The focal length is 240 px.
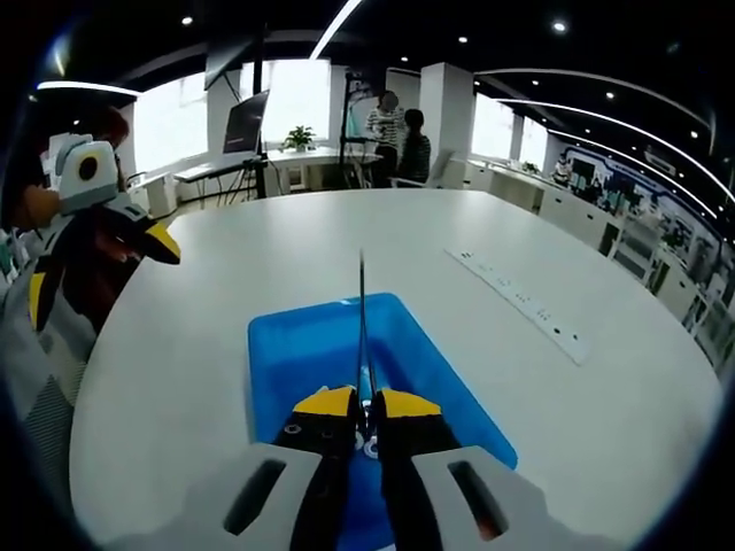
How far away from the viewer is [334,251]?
1.234ft

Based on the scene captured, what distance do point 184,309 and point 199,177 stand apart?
1.731 ft

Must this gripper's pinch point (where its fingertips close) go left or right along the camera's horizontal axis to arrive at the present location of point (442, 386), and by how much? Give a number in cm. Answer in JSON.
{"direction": "right", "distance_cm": 4.5}

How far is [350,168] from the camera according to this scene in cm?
211.4

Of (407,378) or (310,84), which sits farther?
(310,84)

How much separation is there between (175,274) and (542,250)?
73.0 centimetres

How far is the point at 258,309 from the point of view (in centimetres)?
25.5

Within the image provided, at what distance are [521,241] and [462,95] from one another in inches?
170.94

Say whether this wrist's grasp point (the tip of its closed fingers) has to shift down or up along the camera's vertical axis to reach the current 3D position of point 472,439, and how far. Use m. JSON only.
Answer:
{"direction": "down", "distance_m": 0.034}

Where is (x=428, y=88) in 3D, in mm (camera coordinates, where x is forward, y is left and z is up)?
(3240, -1077, 3419)

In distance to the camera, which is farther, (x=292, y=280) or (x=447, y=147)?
(x=447, y=147)

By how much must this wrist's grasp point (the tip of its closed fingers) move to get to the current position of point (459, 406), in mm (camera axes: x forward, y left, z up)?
(3, -53, -17)

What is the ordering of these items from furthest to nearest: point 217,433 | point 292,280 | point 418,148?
point 418,148 → point 292,280 → point 217,433

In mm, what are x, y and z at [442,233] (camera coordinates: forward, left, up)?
(469, -150, 95)

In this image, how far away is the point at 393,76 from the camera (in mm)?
3356

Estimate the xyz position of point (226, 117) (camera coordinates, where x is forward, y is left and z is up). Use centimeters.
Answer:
(295.1, 244.5, 280.9)

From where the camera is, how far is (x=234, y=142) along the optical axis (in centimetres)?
72.8

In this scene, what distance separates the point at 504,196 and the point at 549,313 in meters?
2.982

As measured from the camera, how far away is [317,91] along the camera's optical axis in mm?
3227

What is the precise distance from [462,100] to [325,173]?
2.965 m

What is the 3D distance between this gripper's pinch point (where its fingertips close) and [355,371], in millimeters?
73

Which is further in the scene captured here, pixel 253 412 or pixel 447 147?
pixel 447 147

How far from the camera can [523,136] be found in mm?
4270

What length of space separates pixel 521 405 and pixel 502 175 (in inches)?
121.50

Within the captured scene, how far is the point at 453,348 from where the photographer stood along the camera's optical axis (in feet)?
0.730

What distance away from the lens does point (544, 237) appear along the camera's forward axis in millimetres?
537

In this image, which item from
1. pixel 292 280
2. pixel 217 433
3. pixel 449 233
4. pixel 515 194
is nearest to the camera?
pixel 217 433
